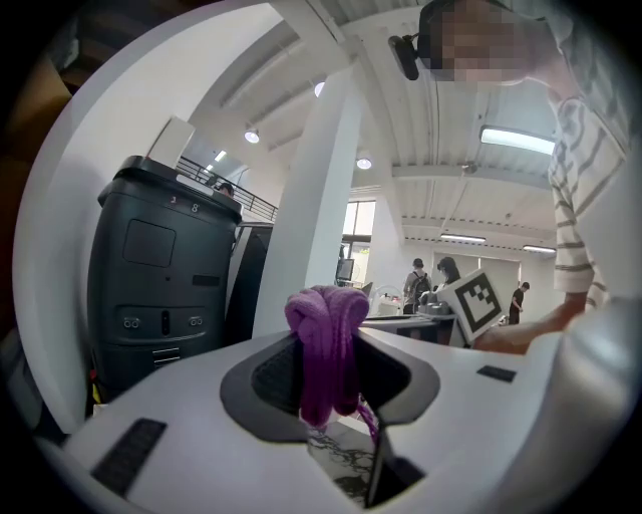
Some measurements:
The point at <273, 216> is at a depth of 5.638 m.
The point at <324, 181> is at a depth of 0.524 m.
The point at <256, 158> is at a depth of 4.713 m.
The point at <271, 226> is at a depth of 0.840 m.
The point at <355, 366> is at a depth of 0.090 m.
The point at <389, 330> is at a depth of 0.150 m.
